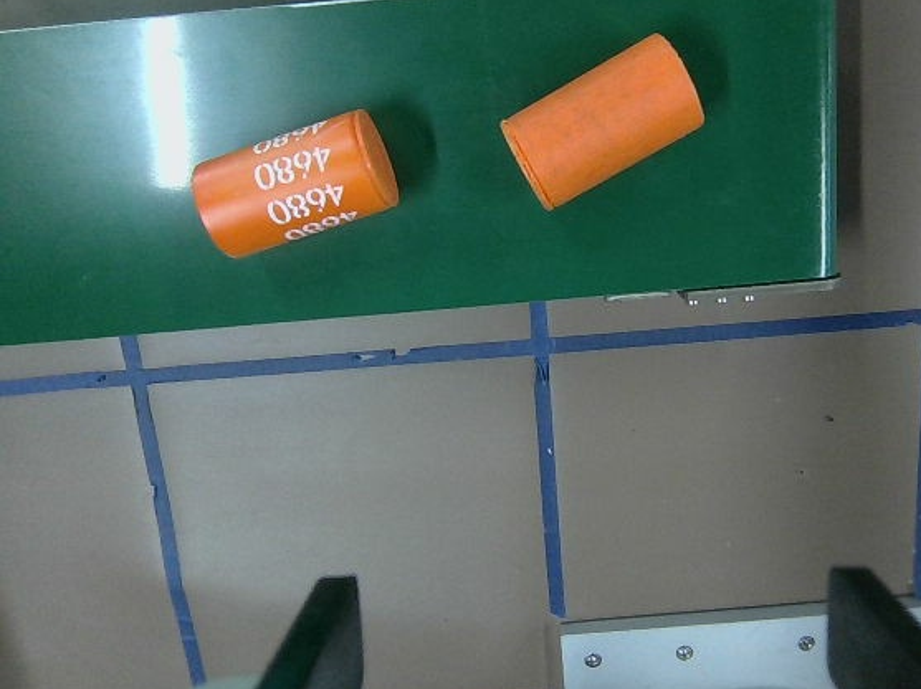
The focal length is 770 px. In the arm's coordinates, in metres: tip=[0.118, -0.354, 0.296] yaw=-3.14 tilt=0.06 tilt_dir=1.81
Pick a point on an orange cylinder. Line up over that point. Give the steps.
Orange cylinder: at (300, 184)
Going straight down, the gripper lands at: (546, 323)
Gap right in the image ≈ -0.111 m
Gap up in the image ≈ 0.084 m
Image right, in the arm's axes = (cos(yaw), sin(yaw)) = (cos(-3.14), sin(-3.14)) = (-1.000, -0.002)
Image up, in the arm's axes = (-sin(yaw), cos(yaw)) = (0.002, -1.000)
Move = gap right × image right + gap up × image up = -0.111 × (-1.000, -0.002) + 0.084 × (0.002, -1.000) = (0.111, -0.084) m
Goal = tip + move = (0.118, -0.354) + (0.111, -0.084) = (0.229, -0.438) m
Distance to move = √(0.111² + (-0.084)²) = 0.139 m
Lined up before moving (within 0.02 m)? 0.139 ≥ 0.02, so no
